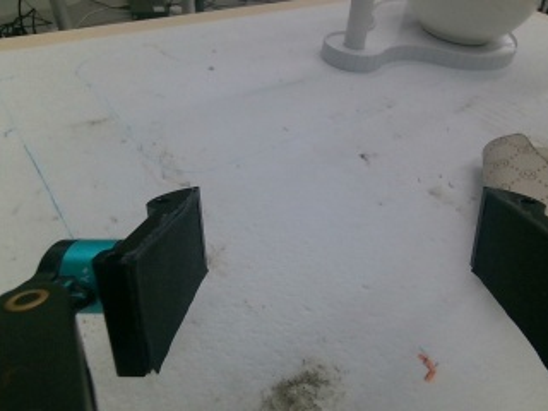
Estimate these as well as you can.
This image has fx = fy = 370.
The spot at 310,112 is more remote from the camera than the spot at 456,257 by 8.9 centimeters.
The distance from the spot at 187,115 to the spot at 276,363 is 18.1 centimeters.
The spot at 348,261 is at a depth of 18.3 centimeters.
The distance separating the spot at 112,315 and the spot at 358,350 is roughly 11.0 centimeters.
